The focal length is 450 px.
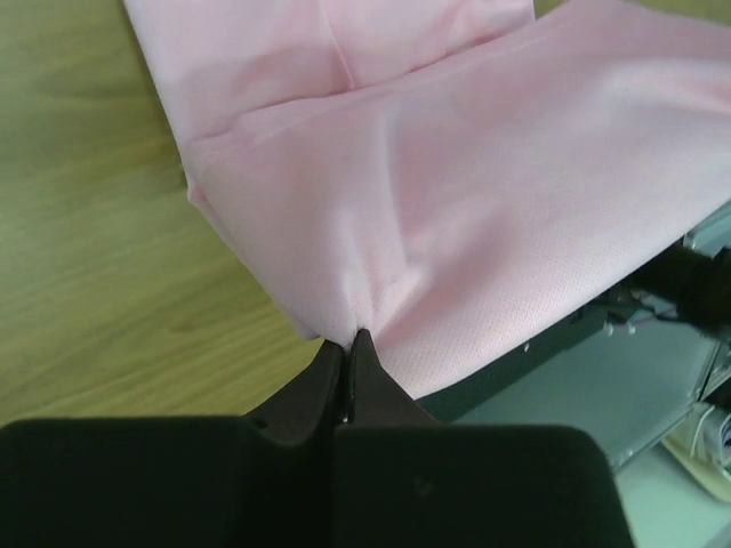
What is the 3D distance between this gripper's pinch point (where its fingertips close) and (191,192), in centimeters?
13.1

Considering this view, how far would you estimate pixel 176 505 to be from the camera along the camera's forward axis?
30 millimetres

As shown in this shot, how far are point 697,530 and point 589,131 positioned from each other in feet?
10.110

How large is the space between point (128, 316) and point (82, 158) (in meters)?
0.089

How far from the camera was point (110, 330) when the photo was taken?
0.246 m

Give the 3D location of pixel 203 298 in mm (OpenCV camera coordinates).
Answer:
(-99, 11, 268)

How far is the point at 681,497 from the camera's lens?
2.478 metres

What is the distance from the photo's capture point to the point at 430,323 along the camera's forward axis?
0.149 m

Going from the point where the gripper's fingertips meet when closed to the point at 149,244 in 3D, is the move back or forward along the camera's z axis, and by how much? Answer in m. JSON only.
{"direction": "forward", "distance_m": 0.088}

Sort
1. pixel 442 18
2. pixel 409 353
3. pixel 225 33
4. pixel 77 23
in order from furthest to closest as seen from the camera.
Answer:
pixel 442 18, pixel 225 33, pixel 77 23, pixel 409 353

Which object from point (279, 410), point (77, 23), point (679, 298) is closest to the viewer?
point (279, 410)

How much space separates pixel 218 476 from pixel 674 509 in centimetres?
322.7

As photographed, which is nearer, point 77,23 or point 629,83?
point 77,23

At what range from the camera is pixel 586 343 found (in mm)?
568

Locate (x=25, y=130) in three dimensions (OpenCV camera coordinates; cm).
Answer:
(-14.7, -6.4, 19.0)

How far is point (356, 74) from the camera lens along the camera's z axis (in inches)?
9.70

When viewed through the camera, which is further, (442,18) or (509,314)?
(442,18)

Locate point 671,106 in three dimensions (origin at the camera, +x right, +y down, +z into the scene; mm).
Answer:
(161, -93, 236)

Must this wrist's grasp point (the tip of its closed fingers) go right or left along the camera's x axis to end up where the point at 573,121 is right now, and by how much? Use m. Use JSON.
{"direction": "right", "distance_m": 0.108}

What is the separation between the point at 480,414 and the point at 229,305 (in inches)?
13.35

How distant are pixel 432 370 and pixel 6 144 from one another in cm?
20.0

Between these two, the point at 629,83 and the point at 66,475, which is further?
the point at 629,83

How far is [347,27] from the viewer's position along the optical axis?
9.31 inches

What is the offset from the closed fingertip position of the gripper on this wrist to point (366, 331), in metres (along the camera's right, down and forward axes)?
(0.005, -0.001, -0.014)

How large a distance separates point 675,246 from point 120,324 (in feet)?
1.739

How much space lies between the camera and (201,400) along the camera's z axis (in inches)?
11.79

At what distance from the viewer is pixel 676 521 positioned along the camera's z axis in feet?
7.990
